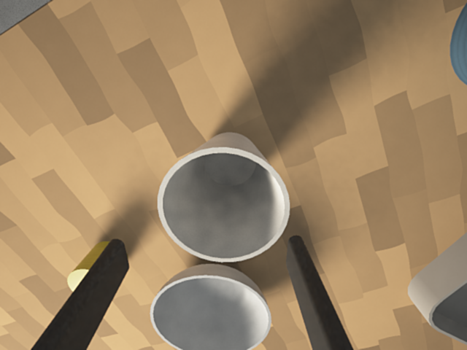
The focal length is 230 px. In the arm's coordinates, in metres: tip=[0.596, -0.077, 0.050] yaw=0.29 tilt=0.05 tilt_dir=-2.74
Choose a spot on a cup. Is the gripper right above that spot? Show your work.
Cup: pixel (224, 200)
Where the gripper would land: (226, 157)
Error right in the picture ≈ 0.000 m
Error up in the picture ≈ -0.032 m
Picture right, in the arm's axes = (cos(yaw), sin(yaw)) = (cos(0.29), sin(0.29)) = (0.958, 0.286)
Picture up, in the arm's axes = (-sin(yaw), cos(yaw)) = (-0.286, 0.958)
Move = error right × picture right + error up × picture up = 0.000 × (0.958, 0.286) + (-0.032) × (-0.286, 0.958) = (0.009, -0.031) m
New position = tip + move = (0.596, -0.077) + (0.009, -0.031) = (0.605, -0.108) m
Distance to move = √(0.009² + (-0.031)²) = 0.032 m
Lined up (within 0.02 m)? 0.032 ≥ 0.02, so no
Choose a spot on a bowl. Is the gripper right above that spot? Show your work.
Bowl: pixel (211, 310)
Where the gripper would land: (226, 157)
Error right in the picture ≈ -0.022 m
Error up in the picture ≈ -0.202 m
Picture right, in the arm's axes = (cos(yaw), sin(yaw)) = (cos(0.29), sin(0.29)) = (0.958, 0.286)
Picture up, in the arm's axes = (-sin(yaw), cos(yaw)) = (-0.286, 0.958)
Move = error right × picture right + error up × picture up = -0.022 × (0.958, 0.286) + (-0.202) × (-0.286, 0.958) = (0.037, -0.200) m
New position = tip + move = (0.596, -0.077) + (0.037, -0.200) = (0.633, -0.277) m
Distance to move = √(0.037² + (-0.200)²) = 0.203 m
Lined up (within 0.02 m)? 0.203 ≥ 0.02, so no
